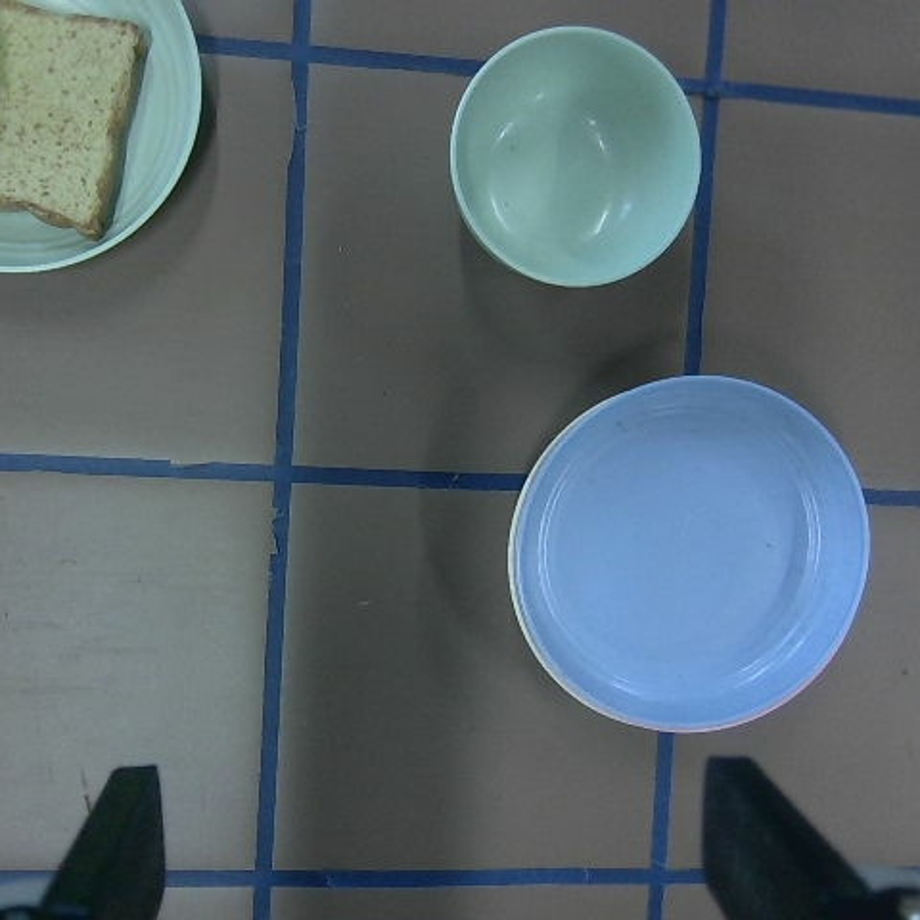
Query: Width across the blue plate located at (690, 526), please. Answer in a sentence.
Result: That'd be about 20.9 cm.
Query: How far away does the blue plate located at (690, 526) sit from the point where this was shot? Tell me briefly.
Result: Maybe 53.2 cm.
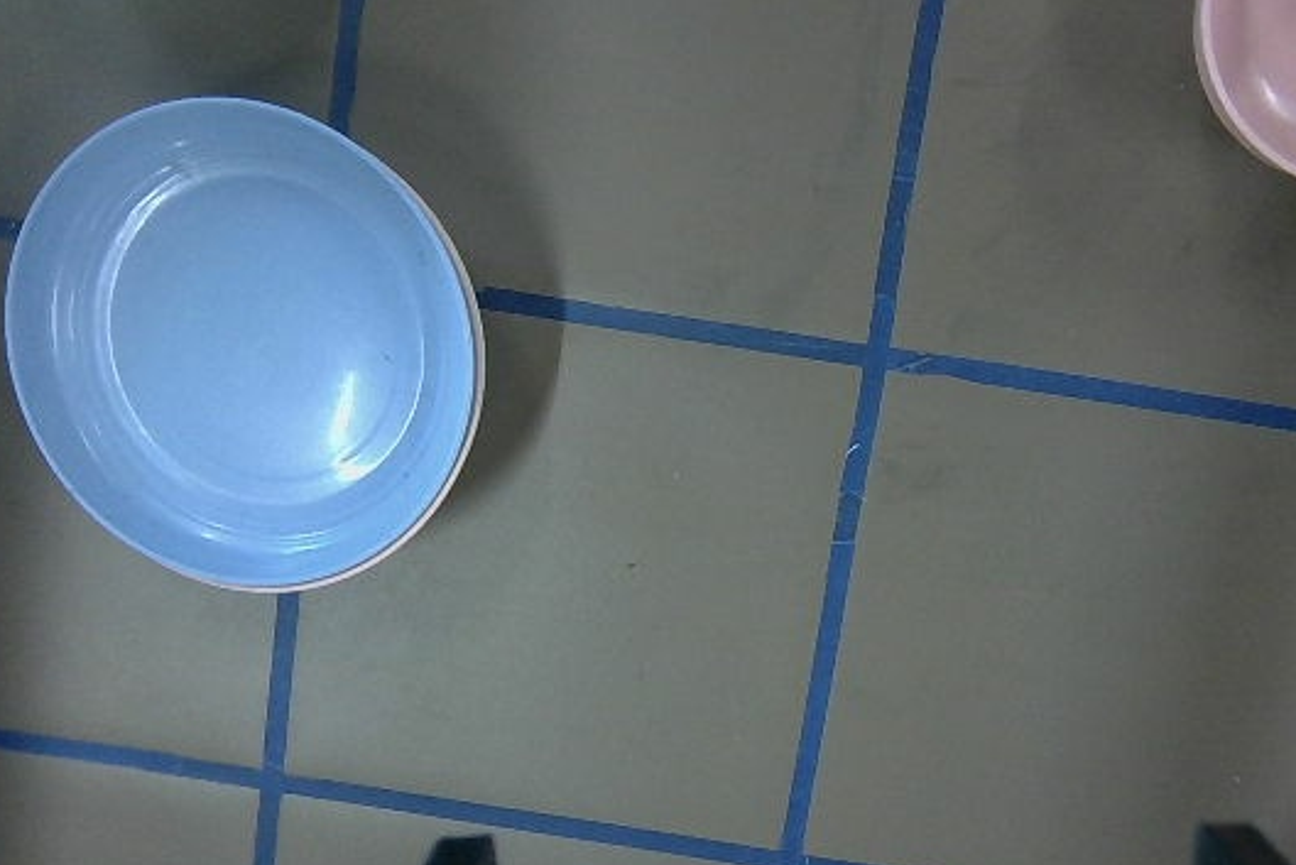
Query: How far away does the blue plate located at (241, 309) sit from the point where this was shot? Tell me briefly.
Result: Maybe 49.7 cm.
